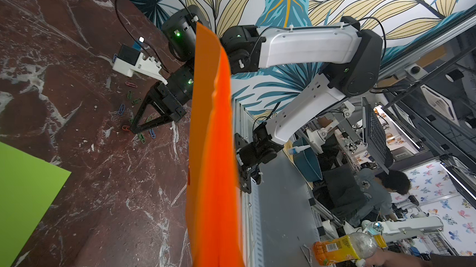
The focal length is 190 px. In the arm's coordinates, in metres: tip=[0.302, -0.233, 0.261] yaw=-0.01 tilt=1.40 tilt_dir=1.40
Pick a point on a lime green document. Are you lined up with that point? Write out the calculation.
Lime green document: pixel (6, 186)
Where the gripper would land if lowered vertically: below the picture
Offset right in the picture ~ -0.108 m
Offset up in the picture ~ 0.073 m
Picture right, in the arm's axes = (cos(yaw), sin(yaw)) = (cos(-0.01), sin(-0.01)) = (1.000, -0.010)
Picture up, in the arm's axes = (-sin(yaw), cos(yaw)) = (0.010, 1.000)
Move = offset right * picture right + offset up * picture up = -0.108 * (1.000, -0.010) + 0.073 * (0.010, 1.000) = (-0.107, 0.074) m
Goal = tip + move = (0.302, -0.233) + (-0.107, 0.074) = (0.195, -0.159) m
Length of the move = sqrt((-0.107)**2 + 0.074**2) = 0.130 m
Lined up (within 0.02 m)? 0.130 >= 0.02, so no
